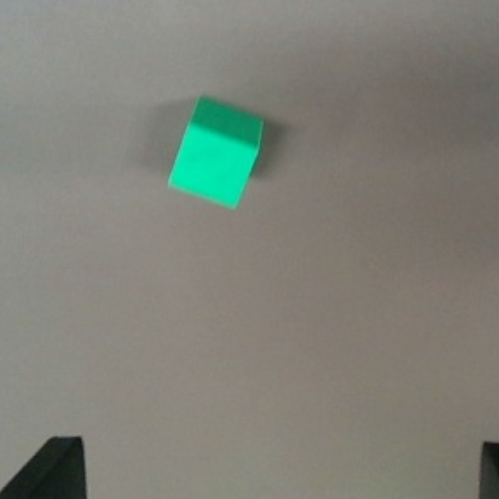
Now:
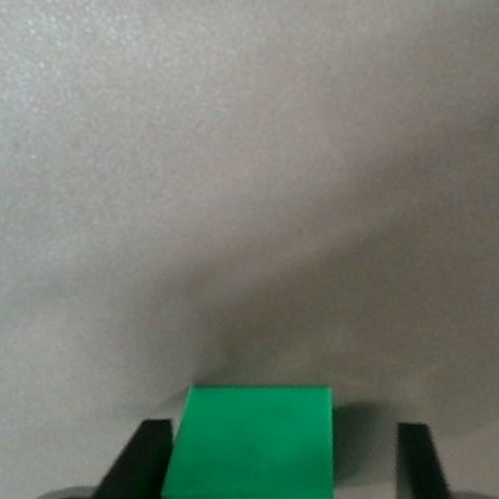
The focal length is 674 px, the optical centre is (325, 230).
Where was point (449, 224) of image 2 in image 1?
[366, 57]
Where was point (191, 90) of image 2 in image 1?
out of view
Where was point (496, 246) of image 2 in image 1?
[380, 74]
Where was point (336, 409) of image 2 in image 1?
[284, 125]
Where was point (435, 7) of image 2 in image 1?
out of view
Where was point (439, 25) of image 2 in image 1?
out of view
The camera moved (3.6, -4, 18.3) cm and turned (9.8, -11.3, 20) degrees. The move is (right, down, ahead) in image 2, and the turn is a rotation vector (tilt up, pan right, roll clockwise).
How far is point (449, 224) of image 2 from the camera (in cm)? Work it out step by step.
Same point in image 1: (366, 57)
Lens distortion: small
With the camera's turn undone = (366, 57) rotated by (-9.8, 11.3, -20) degrees = (455, 145)
Shift in y = 145 - 224 = -79 px
Pixels from centre = 145 - 230 = -85 px
Depth = (focal length * move down - pixels from centre * move ahead) / shift = (674 * (-4) - (-85) * 18.3) / (-79) = (-2696 - (-1555.5)) / (-79) = -1140.5 / (-79) = 14.4 cm
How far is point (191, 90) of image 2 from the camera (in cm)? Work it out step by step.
Same point in image 1: out of view, so can't triangulate
Depth ≈ 13.0 cm
